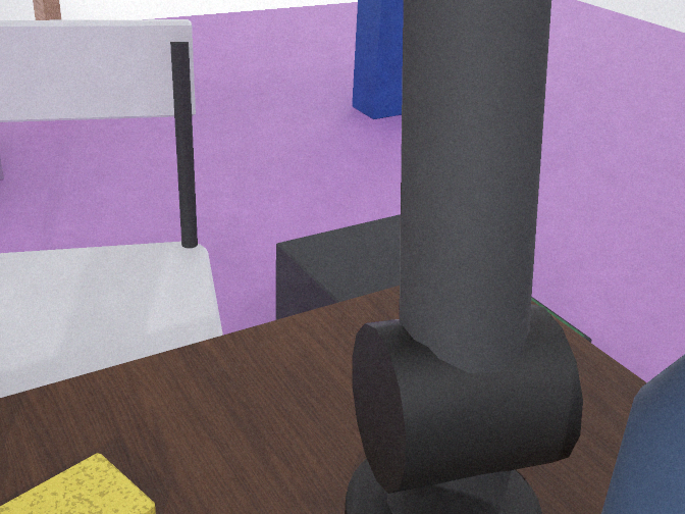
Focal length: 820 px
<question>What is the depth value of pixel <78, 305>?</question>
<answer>1.3 metres</answer>
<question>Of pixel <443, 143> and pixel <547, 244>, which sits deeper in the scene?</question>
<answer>Pixel <547, 244></answer>
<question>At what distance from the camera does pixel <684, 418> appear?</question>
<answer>0.3 metres</answer>
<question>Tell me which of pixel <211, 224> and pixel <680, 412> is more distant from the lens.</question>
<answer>Pixel <211, 224></answer>
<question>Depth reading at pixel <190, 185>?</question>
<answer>1.4 metres</answer>
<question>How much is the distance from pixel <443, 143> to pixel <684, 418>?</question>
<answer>0.2 metres</answer>
